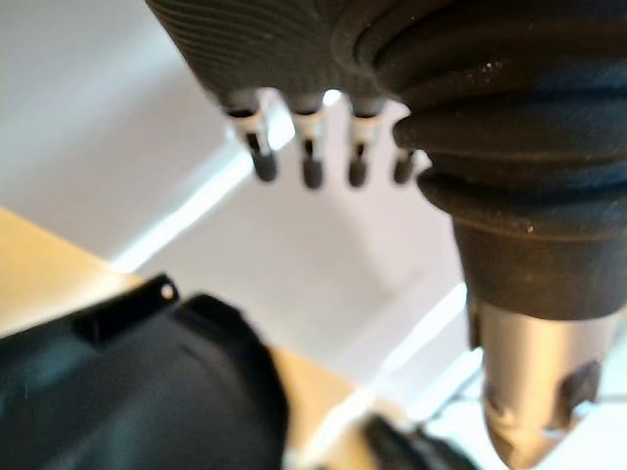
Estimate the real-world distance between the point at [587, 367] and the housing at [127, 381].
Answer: 142 mm.
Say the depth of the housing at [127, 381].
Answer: 107 mm.
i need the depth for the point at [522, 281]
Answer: 73 mm.
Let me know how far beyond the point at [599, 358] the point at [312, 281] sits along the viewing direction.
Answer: 758 mm.
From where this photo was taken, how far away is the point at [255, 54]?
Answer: 74 mm.
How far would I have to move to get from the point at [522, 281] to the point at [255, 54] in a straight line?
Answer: 86 mm.
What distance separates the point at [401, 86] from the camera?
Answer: 65 mm.
